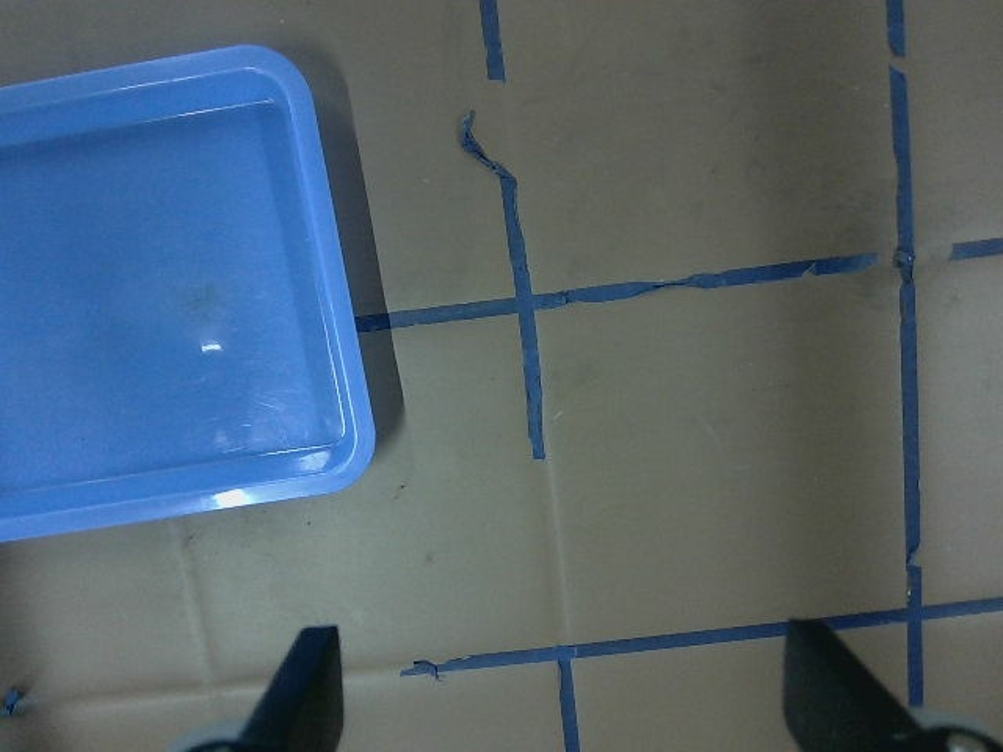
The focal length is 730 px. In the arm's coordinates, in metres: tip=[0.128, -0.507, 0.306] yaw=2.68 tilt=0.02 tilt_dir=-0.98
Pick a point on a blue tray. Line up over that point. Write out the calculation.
Blue tray: pixel (182, 376)
Where the gripper would land: (531, 416)
Error right in the image ≈ -0.224 m
Error up in the image ≈ 0.030 m
Image right, in the arm's axes = (cos(yaw), sin(yaw)) = (cos(2.68), sin(2.68)) = (-0.895, 0.445)
Image up, in the arm's axes = (-sin(yaw), cos(yaw)) = (-0.445, -0.895)
Move = error right × image right + error up × image up = -0.224 × (-0.895, 0.445) + 0.030 × (-0.445, -0.895) = (0.187, -0.127) m
New position = tip + move = (0.128, -0.507) + (0.187, -0.127) = (0.315, -0.634) m
Length of the move = √(0.187² + (-0.127)²) = 0.226 m
Lined up before moving (within 0.02 m)? 0.226 ≥ 0.02, so no
